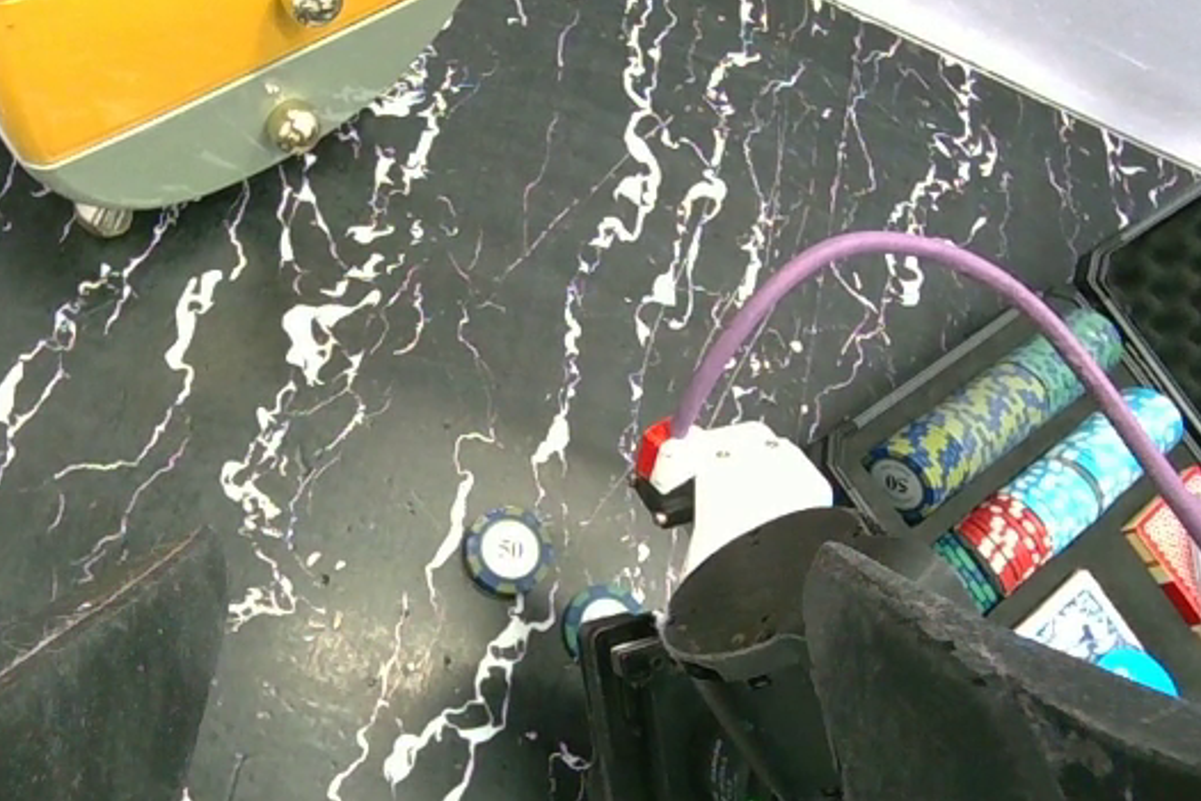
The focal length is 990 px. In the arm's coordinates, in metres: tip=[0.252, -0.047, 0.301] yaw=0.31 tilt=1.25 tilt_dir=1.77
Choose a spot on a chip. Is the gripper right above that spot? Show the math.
Chip: pixel (504, 548)
Going straight down, the gripper lands at: (312, 721)
Error right in the picture ≈ 0.079 m
Error up in the picture ≈ 0.077 m
Picture right, in the arm's axes = (cos(yaw), sin(yaw)) = (cos(0.31), sin(0.31)) = (0.952, 0.305)
Picture up, in the arm's axes = (-sin(yaw), cos(yaw)) = (-0.305, 0.952)
Move = error right × picture right + error up × picture up = 0.079 × (0.952, 0.305) + 0.077 × (-0.305, 0.952) = (0.052, 0.097) m
Target = tip + move = (0.252, -0.047) + (0.052, 0.097) = (0.304, 0.050) m
Distance to move = √(0.052² + 0.097²) = 0.110 m
Lined up (within 0.02 m)? 0.110 ≥ 0.02, so no
